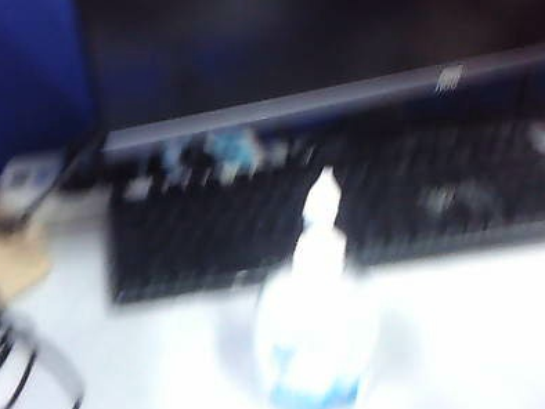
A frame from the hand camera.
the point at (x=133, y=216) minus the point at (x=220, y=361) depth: 9 cm
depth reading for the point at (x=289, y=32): 49 cm
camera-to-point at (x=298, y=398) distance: 43 cm
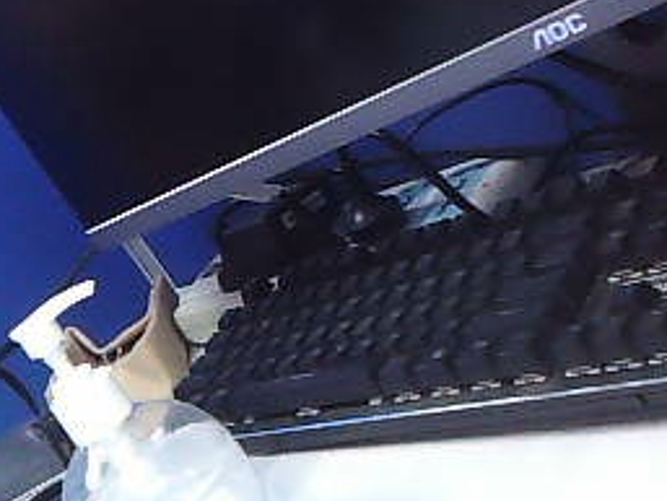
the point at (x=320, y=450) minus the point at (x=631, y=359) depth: 15 cm
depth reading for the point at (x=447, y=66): 54 cm
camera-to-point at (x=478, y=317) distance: 56 cm
